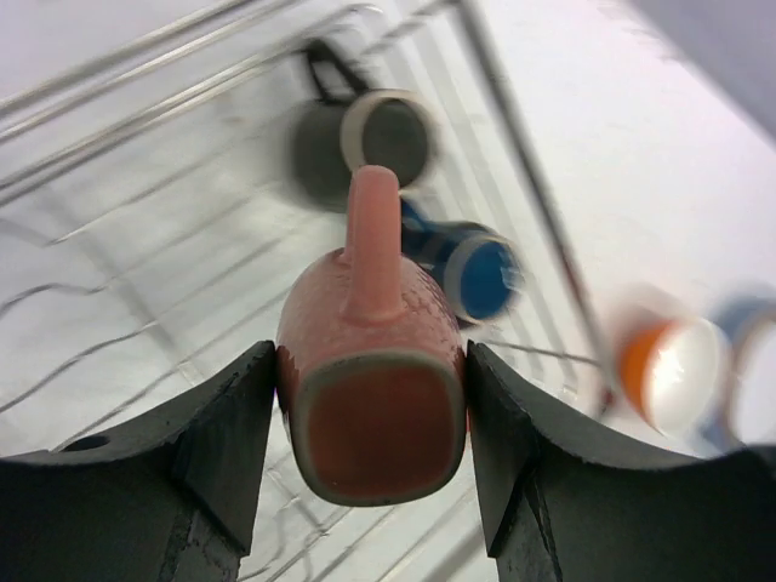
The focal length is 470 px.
Prompt: If a sensor reports each object's distance from the lens in meters, which reading would be lower, the black mug near (370, 126) or the pink mug near (370, 354)?
Response: the pink mug

Prompt: Sorting objects by depth in ascending order, with depth measured from the camera, which comes last, the blue mug near (469, 261) or the pink mug near (370, 354)?
Response: the blue mug

